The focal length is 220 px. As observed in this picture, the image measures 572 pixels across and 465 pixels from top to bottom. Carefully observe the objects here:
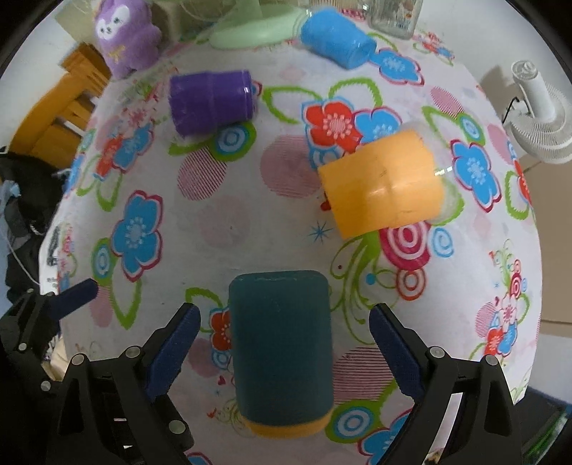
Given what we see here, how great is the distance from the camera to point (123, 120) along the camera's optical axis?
228 mm

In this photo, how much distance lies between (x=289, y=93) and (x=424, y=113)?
0.15 metres

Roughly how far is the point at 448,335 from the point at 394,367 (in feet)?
0.40

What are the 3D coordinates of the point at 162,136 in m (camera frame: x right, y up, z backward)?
(-0.143, 0.127, -0.208)

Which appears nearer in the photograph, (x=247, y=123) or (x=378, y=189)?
(x=378, y=189)

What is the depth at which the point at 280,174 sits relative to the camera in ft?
0.60

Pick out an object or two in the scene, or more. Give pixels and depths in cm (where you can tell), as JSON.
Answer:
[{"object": "purple cup", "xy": [211, 102], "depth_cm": 14.8}, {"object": "white fan", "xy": [540, 114]}, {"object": "orange cup", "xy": [381, 186], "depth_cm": 11.3}, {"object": "blue cup", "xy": [336, 38]}, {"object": "purple plush toy", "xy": [124, 33]}, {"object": "dark teal cup", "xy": [281, 343], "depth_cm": 11.2}]

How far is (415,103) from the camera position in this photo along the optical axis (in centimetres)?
17.8

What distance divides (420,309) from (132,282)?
272mm

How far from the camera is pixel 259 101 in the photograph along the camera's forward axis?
0.647 ft

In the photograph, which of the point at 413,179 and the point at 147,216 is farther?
the point at 147,216

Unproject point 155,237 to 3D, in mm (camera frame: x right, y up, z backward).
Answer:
(-125, 7, -189)

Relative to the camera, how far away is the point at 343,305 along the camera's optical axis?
161 millimetres

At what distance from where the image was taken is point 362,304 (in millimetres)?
160

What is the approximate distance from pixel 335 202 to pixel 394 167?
0.136ft

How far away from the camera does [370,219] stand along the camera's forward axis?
5.01 inches

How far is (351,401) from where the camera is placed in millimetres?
148

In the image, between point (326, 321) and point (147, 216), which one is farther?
point (147, 216)
